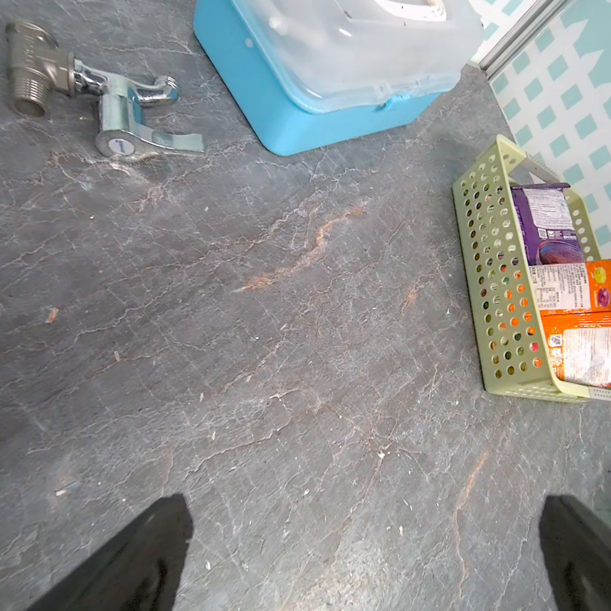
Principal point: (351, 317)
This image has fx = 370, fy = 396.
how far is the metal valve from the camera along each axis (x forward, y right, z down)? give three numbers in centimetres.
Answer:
(23.3, -19.6, -14.2)
